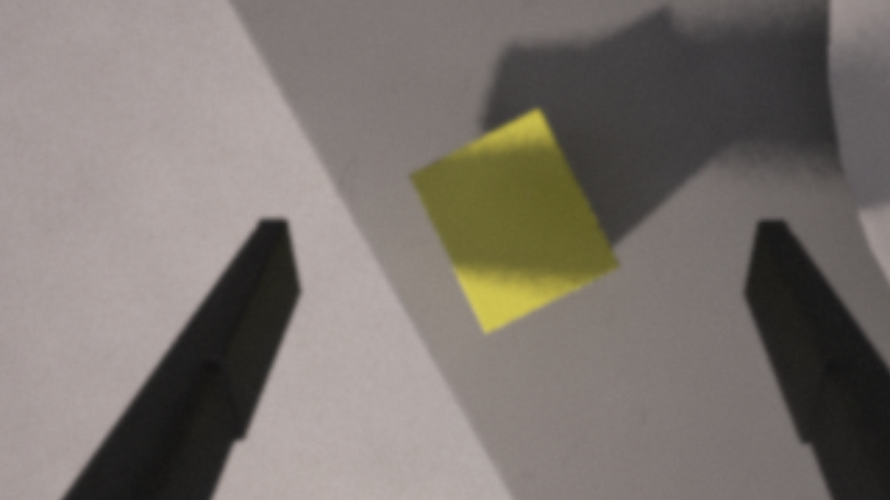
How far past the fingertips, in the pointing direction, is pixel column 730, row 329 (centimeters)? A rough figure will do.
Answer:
3 centimeters
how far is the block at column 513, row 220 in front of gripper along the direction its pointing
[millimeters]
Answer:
12 millimeters
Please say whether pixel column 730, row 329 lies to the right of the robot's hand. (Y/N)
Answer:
Y
